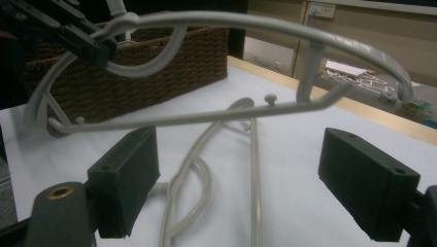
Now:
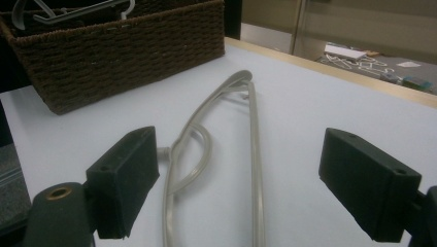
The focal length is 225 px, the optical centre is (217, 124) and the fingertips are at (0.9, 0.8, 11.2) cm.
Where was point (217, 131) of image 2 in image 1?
[217, 164]
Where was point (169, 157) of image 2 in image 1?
[167, 195]
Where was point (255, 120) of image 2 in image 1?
[255, 153]
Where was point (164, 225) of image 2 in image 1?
out of view
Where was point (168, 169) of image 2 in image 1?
[166, 208]
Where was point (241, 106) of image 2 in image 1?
[242, 136]
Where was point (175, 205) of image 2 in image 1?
out of view
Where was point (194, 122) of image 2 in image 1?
[194, 154]
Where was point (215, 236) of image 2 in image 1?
out of view
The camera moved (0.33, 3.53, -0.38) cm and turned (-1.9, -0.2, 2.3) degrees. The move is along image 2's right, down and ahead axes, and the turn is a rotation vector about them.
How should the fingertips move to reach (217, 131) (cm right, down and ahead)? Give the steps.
In image 1: (217, 164)
Lens distortion: small
Without the rotation = (217, 164) rotated by (1.9, 0.2, -2.3) degrees = (219, 156)
Parallax in y = 156 − 131 = 25 px
Pixels from centre = 156 − 124 = 32 px
Depth = (focal length × move down − pixels from centre × move ahead) / parallax = (225 × 3.53 − 32 × (-0.38)) / 25 = (794.25 − (-12.16)) / 25 = 806.41 / 25 = 32.3 cm
Right of the camera = (x − centre x) × depth / focal length = (217 − 217) × 32.3 / 225 = 0.0 cm
Down from the camera = (y − centre y) × depth / focal length = (131 − 124) × 32.3 / 225 = 1.0 cm
From the fingertips = (right, down, depth) − fingertips = (0.0, 1.0, 32.3) − (0.9, 0.8, 11.2) = (-0.9, 0.2, 21.1) cm
Would closing now pinch that exact spot? no
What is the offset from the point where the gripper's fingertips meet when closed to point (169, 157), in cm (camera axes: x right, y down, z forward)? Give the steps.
In image 1: (167, 195)
Lens distortion: small
Without the rotation = (167, 195) rotated by (1.9, 0.2, -2.3) degrees = (171, 189)
Parallax in y = 189 − 157 = 32 px
Pixels from centre = 189 − 124 = 65 px
Depth = (focal length × move down − pixels from centre × move ahead) / parallax = (225 × 3.53 − 65 × (-0.38)) / 32 = (794.25 − (-24.7)) / 32 = 818.95 / 32 = 25.6 cm
Right of the camera ≈ -5.5 cm
Down from the camera ≈ 3.9 cm
From the fingertips = (right, down, depth) − fingertips = (-5.5, 3.9, 25.6) − (0.9, 0.8, 11.2) = (-6.4, 3.1, 14.4) cm
Would closing now pinch that exact spot? no
